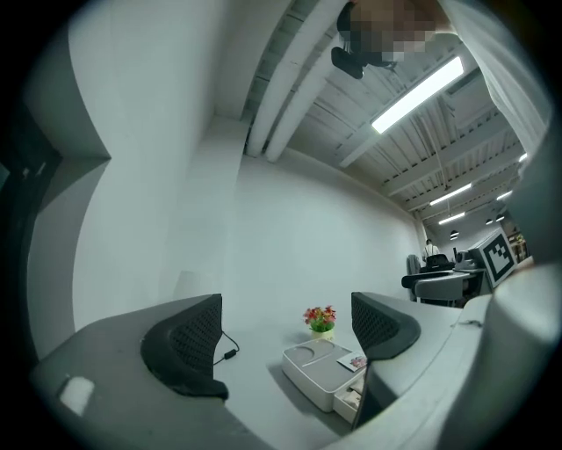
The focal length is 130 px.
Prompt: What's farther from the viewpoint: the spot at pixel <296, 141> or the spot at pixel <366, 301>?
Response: The spot at pixel <296, 141>.

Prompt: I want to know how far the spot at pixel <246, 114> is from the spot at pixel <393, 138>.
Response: 7.4 feet.

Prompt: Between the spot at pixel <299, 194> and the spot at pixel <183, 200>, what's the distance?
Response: 3.8 feet.

